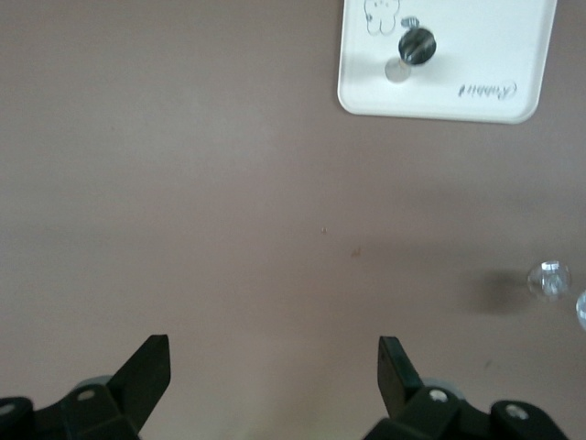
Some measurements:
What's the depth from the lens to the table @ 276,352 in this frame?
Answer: 26.0 in
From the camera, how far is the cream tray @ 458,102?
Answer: 21.8 in
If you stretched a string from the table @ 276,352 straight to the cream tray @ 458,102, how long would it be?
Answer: 20.9 in
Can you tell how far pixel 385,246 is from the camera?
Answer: 24.0 in
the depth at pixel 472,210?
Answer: 23.1 in
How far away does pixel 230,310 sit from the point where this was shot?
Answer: 25.7 in
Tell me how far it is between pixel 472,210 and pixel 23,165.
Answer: 31.1 in
